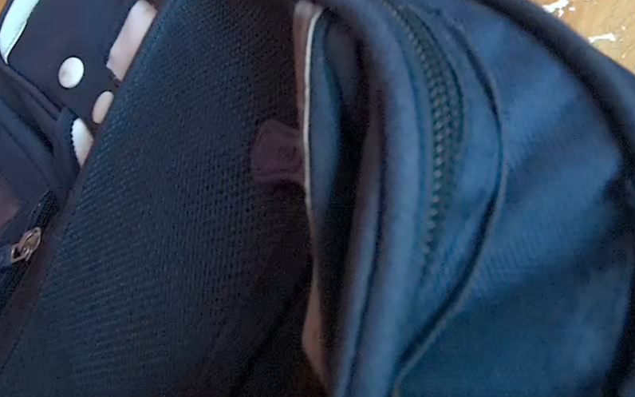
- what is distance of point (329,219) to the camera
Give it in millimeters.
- Approx. 97 mm.
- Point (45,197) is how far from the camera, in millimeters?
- Approx. 278 mm.
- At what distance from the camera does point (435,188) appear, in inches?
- Approx. 3.7 in.
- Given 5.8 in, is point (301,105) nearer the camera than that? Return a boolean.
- True
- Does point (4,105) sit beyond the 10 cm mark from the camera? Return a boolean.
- True
